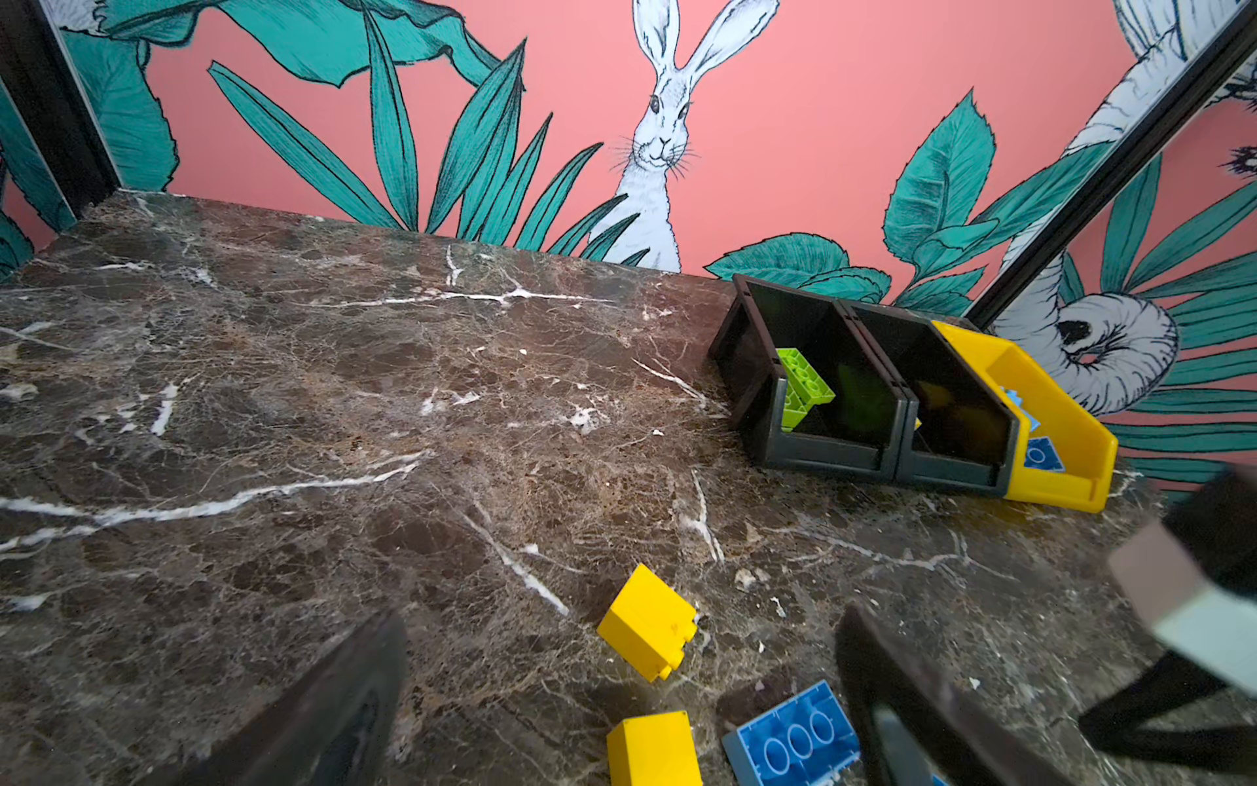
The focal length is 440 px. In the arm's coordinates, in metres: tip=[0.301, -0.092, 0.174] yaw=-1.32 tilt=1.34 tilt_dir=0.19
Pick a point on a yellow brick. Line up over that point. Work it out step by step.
Yellow brick: pixel (650, 623)
Spot straight below the gripper: below the picture
Error right in the picture ≈ 0.057 m
Error up in the picture ≈ 0.060 m
Picture right, in the arm's axes = (cos(yaw), sin(yaw)) = (cos(-1.32), sin(-1.32)) = (0.248, -0.969)
Picture up, in the arm's axes = (-sin(yaw), cos(yaw)) = (0.969, 0.248)
Move = error right · picture right + error up · picture up = 0.057 · (0.248, -0.969) + 0.060 · (0.969, 0.248) = (0.072, -0.040) m
New position = tip + move = (0.301, -0.092) + (0.072, -0.040) = (0.373, -0.132) m
Length of the move = √(0.072² + (-0.040)²) = 0.082 m
Already lined up (within 0.02 m)? 0.082 ≥ 0.02, so no
